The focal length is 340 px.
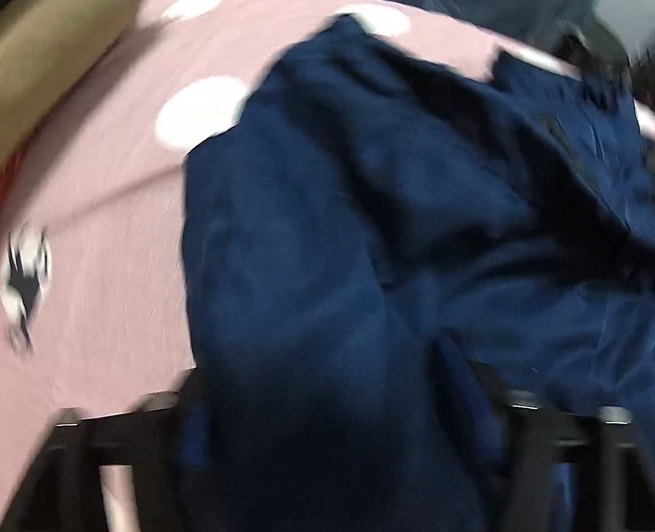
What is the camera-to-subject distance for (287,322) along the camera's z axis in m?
0.149

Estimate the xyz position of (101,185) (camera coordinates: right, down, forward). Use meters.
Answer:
(-0.172, -0.058, 0.210)

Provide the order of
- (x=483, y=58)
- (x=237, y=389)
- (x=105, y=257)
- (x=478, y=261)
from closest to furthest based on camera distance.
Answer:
(x=237, y=389) < (x=478, y=261) < (x=105, y=257) < (x=483, y=58)

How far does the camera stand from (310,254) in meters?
0.165

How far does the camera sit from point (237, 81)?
0.237 meters

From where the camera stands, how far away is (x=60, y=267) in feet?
0.637

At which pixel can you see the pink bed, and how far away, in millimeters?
[121, 205], 207 millimeters

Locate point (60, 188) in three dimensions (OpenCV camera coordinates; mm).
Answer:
(-220, -59, 209)

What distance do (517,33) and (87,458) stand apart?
99.4cm

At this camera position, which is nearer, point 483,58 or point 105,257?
point 105,257

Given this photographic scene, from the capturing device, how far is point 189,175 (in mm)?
199

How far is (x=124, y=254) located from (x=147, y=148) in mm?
83

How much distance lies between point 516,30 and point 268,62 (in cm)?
75.5

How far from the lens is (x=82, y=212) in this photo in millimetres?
205

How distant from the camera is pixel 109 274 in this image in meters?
0.196

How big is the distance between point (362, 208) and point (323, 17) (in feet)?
0.750

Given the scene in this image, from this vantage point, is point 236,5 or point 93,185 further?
point 236,5

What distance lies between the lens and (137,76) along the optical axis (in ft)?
0.776
